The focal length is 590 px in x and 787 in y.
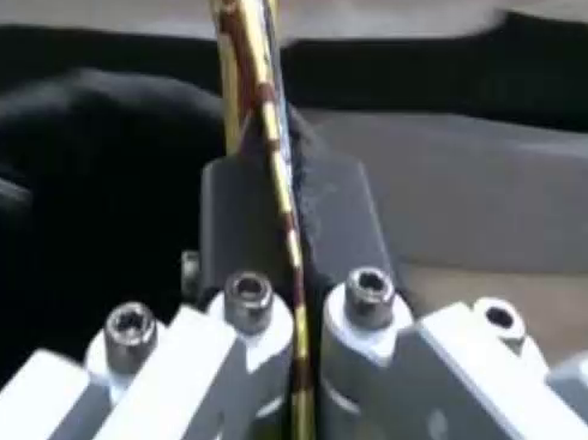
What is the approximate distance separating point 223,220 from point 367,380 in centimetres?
3.4

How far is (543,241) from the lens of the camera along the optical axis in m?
1.024

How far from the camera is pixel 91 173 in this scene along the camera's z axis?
0.300 metres

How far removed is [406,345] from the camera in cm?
8.7

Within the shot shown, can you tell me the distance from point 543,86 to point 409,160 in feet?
0.749

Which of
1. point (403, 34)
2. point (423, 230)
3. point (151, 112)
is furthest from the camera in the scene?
point (423, 230)

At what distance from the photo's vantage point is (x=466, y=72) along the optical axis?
880 mm

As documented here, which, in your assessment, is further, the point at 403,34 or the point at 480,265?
the point at 480,265

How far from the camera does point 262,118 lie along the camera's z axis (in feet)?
0.389

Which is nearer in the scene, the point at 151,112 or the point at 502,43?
the point at 151,112

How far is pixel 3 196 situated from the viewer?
0.278 metres

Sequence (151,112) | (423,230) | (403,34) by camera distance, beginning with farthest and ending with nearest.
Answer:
(423,230), (403,34), (151,112)

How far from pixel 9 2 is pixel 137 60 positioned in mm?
155

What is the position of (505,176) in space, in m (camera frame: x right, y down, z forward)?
(0.321, -0.053, 0.945)

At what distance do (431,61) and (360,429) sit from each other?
31.39 inches

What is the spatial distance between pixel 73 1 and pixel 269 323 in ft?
1.779

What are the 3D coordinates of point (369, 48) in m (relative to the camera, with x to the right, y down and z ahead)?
(0.098, -0.174, 0.789)

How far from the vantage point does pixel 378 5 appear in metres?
0.706

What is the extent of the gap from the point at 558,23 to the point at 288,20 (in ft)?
1.479

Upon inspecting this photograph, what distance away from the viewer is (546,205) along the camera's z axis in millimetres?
992

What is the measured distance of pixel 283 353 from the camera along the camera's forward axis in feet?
0.307

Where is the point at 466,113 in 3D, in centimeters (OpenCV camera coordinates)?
(25.7, -12.4, 91.6)
